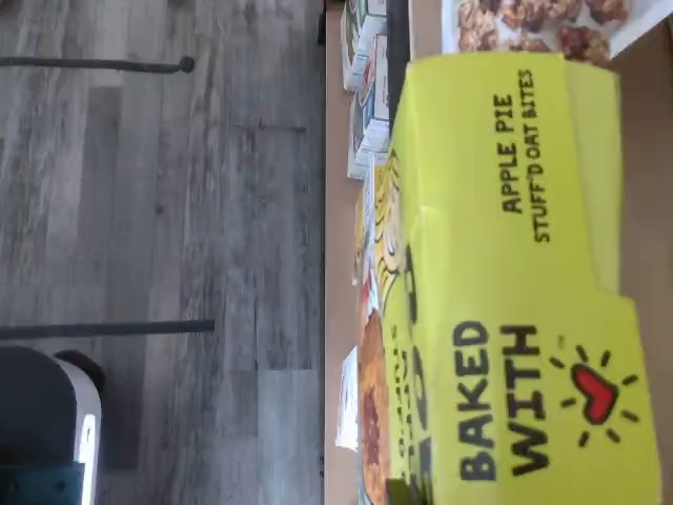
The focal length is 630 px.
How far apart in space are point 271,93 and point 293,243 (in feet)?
0.928

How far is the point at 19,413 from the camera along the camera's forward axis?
0.634 m

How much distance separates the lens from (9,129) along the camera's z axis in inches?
41.90

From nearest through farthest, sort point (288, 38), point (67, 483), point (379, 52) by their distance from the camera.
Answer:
point (67, 483) < point (379, 52) < point (288, 38)

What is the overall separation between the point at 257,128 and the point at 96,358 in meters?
0.461

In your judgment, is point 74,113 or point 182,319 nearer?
point 182,319

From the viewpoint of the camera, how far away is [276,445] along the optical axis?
0.965 meters

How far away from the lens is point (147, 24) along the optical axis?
3.756 ft

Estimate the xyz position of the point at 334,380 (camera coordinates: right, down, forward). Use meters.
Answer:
(-0.016, 0.170, 0.927)

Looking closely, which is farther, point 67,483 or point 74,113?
point 74,113

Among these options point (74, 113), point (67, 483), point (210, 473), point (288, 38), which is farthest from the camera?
point (288, 38)

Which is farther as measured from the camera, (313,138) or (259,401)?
(313,138)

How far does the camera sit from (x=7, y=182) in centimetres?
103.8

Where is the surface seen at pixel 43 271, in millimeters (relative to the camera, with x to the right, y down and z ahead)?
(-474, 12, 1003)

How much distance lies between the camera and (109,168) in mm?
1060

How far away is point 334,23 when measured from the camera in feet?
3.569

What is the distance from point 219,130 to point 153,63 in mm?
174

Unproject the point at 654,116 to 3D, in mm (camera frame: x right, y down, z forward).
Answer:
(167, -80, 345)

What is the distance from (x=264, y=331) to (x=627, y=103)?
2.447 ft

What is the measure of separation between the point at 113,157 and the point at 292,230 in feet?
1.065

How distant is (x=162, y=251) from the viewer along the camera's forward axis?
1.029 metres

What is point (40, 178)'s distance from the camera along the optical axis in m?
1.045

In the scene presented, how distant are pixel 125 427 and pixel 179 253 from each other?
0.279 m
